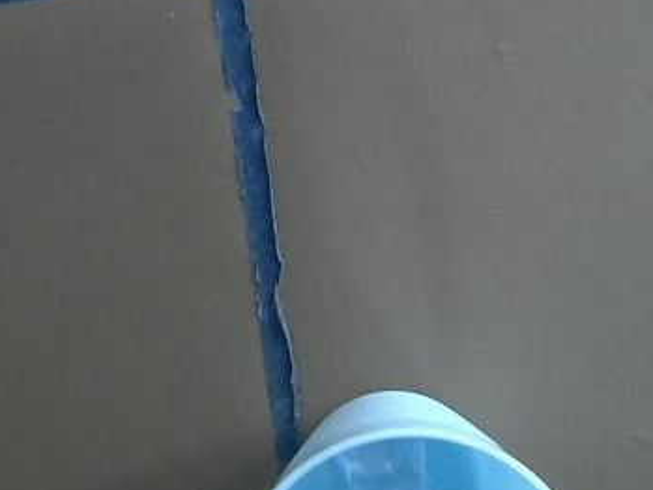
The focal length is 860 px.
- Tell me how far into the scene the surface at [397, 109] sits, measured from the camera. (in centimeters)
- About 25.7 centimeters.
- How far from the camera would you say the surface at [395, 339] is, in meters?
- It's about 0.262 meters away.
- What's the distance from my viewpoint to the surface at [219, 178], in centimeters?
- Depth: 26.0 centimeters.
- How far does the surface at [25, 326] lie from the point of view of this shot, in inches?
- Approximately 10.4 inches.
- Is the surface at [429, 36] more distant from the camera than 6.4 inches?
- yes
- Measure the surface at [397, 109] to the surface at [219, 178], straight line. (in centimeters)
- Looks like 5.7 centimeters.
